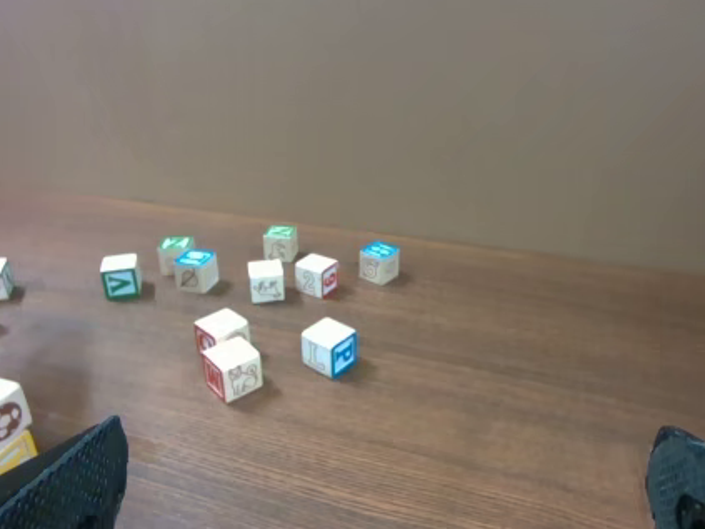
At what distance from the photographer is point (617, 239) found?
0.573m

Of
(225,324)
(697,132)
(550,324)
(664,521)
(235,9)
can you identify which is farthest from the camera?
(235,9)

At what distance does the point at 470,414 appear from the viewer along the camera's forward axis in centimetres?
37.0

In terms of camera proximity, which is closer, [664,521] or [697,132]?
[664,521]

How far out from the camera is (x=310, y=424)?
1.192 feet

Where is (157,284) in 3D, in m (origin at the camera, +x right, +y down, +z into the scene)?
(-0.187, 0.019, 0.535)

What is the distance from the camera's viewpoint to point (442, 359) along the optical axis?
0.427m

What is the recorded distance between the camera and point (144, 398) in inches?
15.25

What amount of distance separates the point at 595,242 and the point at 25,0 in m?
0.736

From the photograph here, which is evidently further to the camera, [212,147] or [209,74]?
[212,147]

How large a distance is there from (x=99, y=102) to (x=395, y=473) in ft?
2.011

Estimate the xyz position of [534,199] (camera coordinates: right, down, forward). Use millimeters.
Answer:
(201, -72, 584)

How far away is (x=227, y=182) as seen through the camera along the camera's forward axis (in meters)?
0.699

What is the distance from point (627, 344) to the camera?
441mm

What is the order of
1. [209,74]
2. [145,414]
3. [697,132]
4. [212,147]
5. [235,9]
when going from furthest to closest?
[212,147] → [209,74] → [235,9] → [697,132] → [145,414]

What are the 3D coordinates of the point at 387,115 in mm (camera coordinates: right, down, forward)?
(40, -165, 596)

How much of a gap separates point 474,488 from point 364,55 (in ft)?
1.456

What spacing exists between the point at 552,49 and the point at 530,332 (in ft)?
0.918

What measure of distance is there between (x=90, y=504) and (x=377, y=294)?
43.6 cm

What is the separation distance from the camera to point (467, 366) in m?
0.418

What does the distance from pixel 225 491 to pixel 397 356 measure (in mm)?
167

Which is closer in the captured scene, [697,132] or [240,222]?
[697,132]

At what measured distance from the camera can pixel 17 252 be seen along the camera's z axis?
1.970 ft
